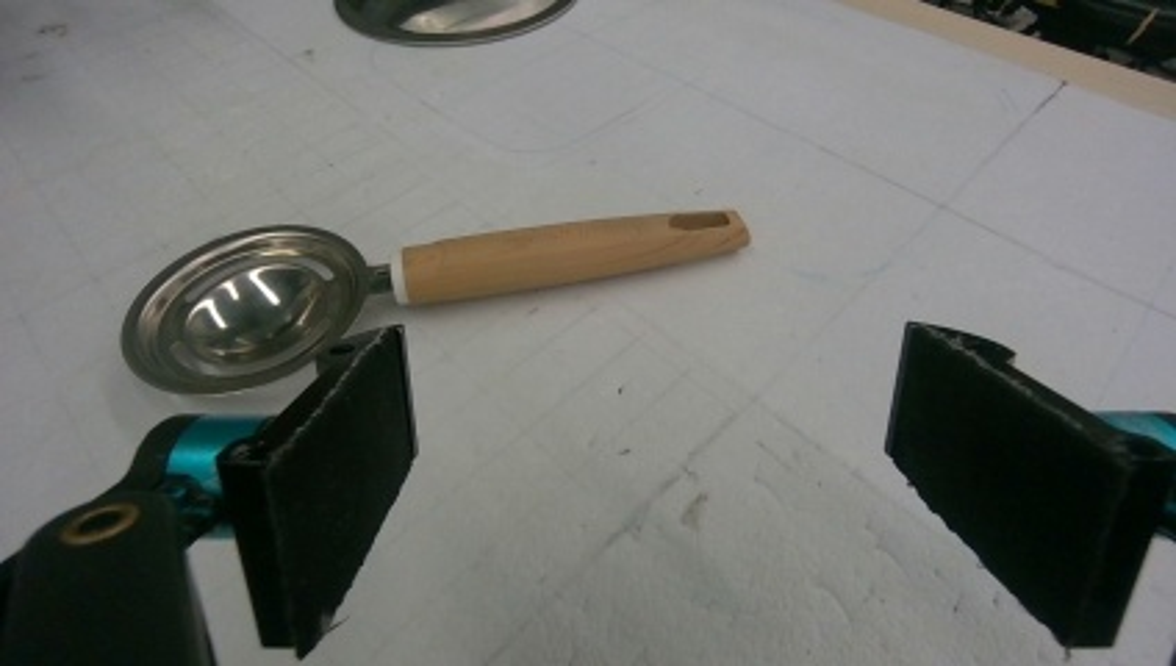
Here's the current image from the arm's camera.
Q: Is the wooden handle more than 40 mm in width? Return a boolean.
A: False
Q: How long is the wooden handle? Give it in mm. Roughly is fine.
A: 118
